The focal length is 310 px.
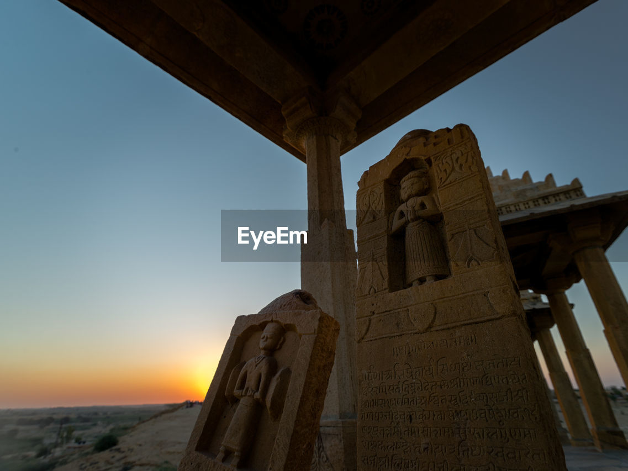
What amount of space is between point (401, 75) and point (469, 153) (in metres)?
3.03

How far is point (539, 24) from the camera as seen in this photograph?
470cm

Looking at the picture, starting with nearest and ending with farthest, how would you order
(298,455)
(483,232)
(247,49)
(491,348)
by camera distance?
1. (298,455)
2. (491,348)
3. (483,232)
4. (247,49)

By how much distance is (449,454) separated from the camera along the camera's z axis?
7.07ft

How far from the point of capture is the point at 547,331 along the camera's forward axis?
37.7 ft

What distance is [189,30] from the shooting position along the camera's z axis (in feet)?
15.8

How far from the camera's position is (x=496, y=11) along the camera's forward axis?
482cm

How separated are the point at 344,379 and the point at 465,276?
2031 mm

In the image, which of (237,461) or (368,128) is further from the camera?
(368,128)

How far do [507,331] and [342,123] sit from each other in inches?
178

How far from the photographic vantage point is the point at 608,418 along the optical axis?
295 inches

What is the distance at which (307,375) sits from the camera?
81.9 inches

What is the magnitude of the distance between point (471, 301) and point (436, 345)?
0.46 metres

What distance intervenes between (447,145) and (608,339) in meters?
5.52

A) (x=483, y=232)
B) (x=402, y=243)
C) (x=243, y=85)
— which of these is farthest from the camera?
(x=243, y=85)

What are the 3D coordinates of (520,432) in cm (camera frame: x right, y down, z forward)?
(133, 127, 194)

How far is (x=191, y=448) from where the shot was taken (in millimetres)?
2334

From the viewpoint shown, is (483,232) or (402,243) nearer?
(483,232)

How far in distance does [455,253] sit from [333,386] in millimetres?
2170

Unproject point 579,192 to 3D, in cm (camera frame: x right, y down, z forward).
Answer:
(723, -115, 813)

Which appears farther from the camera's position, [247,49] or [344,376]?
[247,49]

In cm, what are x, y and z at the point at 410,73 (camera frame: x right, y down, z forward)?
(186, -308, 584)

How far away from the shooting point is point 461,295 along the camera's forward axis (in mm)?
2549
